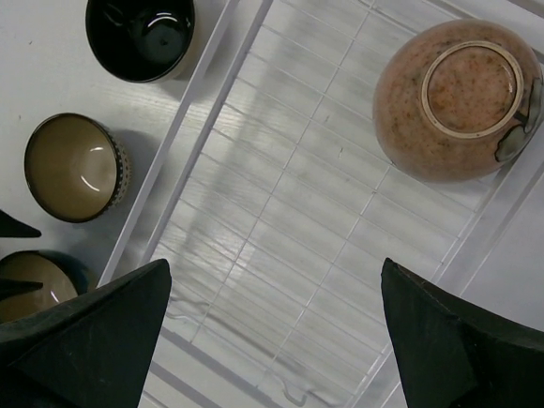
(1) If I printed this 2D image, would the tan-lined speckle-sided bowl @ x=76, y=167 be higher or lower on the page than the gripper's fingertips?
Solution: Higher.
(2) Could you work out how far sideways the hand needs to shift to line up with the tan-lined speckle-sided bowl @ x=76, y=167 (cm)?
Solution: Left by 24.1 cm.
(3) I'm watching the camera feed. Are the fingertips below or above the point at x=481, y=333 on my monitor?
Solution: Above.
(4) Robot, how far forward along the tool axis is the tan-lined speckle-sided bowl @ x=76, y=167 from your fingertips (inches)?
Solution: 9.4 in.
